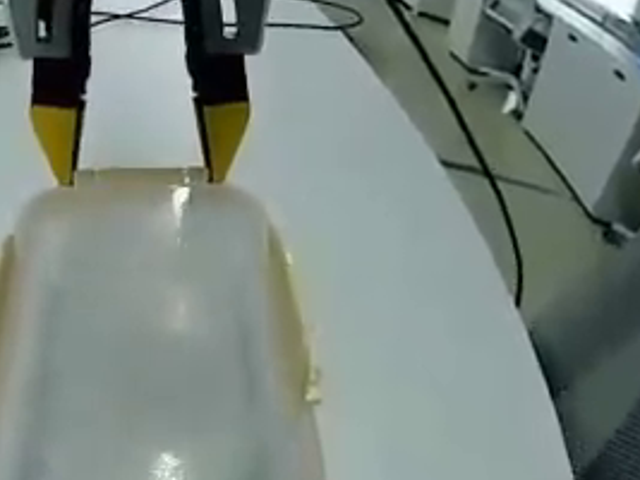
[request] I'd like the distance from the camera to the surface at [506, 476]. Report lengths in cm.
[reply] Approximately 23.7 centimeters.
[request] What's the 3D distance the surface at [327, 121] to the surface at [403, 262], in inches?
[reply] They're about 7.3 inches apart.
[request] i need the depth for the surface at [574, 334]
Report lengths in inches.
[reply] Depth: 11.9 inches.
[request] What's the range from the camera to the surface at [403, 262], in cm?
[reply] Estimated at 33.6 centimeters.
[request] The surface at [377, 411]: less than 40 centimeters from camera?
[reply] yes
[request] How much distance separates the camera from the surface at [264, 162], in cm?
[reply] 38.9 centimeters.
